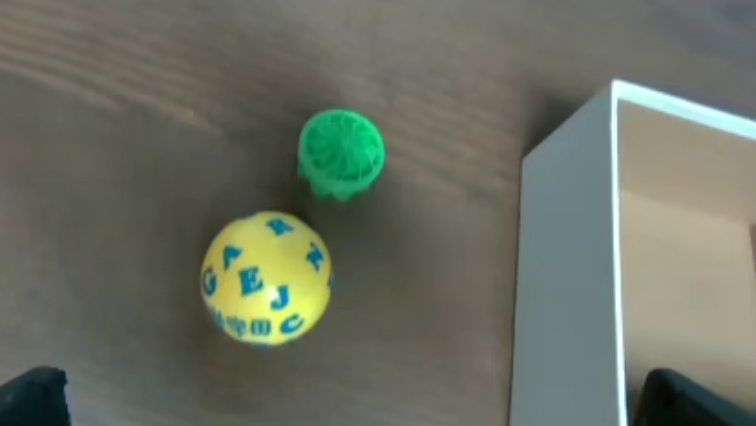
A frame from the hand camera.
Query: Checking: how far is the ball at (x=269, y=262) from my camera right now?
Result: 10.7 in
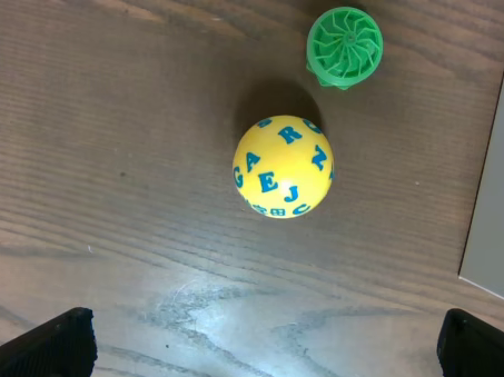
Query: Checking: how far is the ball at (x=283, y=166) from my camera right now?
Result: 8.2 in
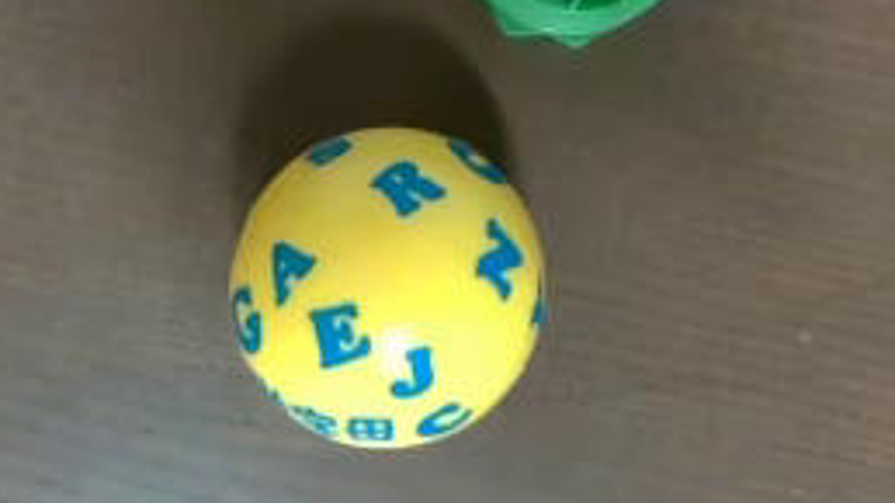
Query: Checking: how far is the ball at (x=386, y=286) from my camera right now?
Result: 8.2 in
